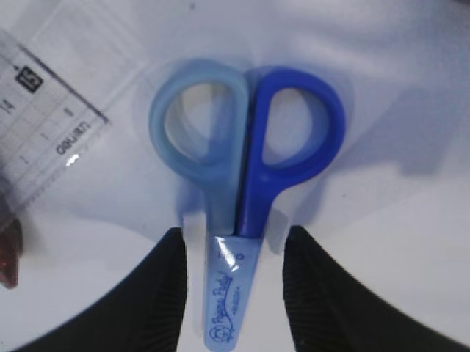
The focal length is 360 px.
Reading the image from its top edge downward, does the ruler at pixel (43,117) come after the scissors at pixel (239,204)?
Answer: No.
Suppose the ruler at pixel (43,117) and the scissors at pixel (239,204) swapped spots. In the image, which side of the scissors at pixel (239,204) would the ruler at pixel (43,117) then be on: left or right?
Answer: Right.
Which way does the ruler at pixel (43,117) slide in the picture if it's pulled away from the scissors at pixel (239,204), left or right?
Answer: Left.
